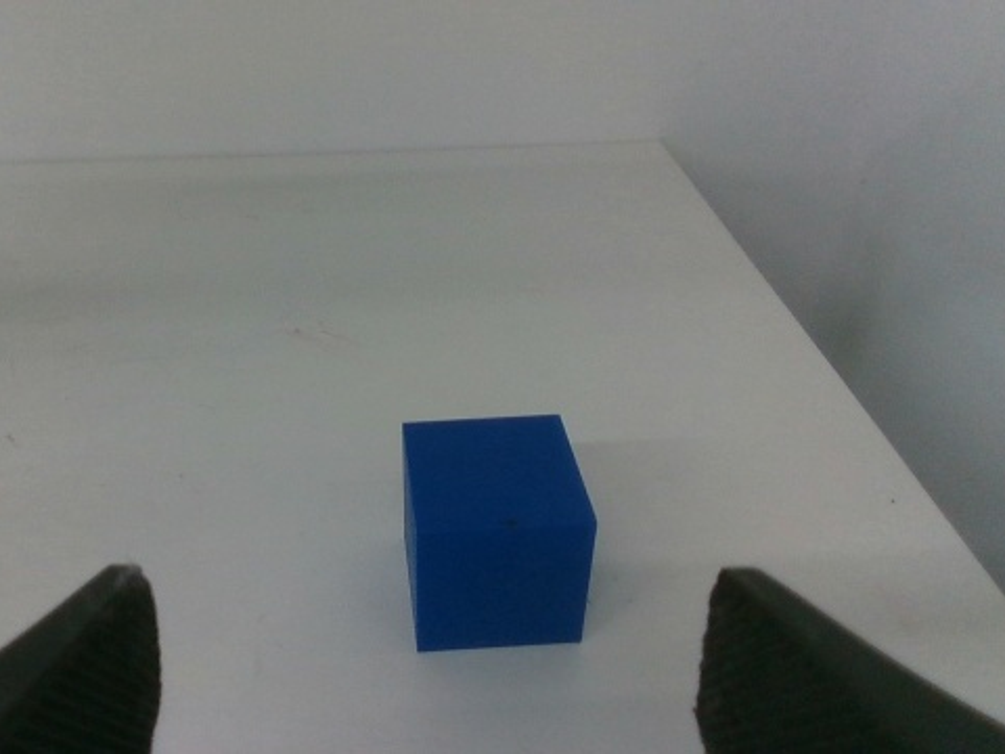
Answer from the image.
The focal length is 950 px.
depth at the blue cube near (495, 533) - 26.1 centimeters
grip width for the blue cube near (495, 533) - 5.2 centimeters
